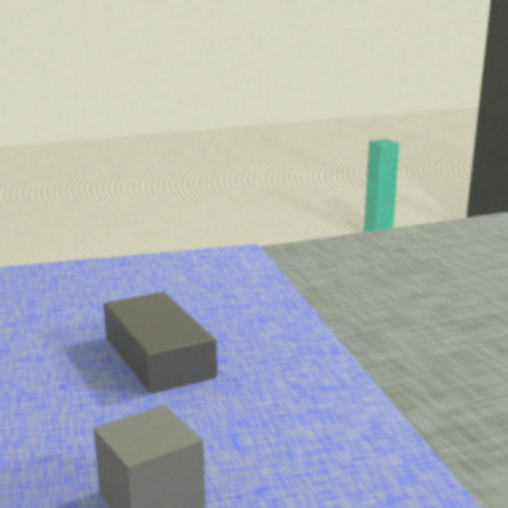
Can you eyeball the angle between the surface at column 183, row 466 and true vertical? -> 0 degrees
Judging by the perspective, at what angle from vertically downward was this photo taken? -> 71 degrees
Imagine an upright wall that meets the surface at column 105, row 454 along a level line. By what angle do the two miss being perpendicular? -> 90 degrees
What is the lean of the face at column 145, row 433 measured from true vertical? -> 90 degrees
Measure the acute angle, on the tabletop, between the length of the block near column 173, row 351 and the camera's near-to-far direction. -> 27 degrees
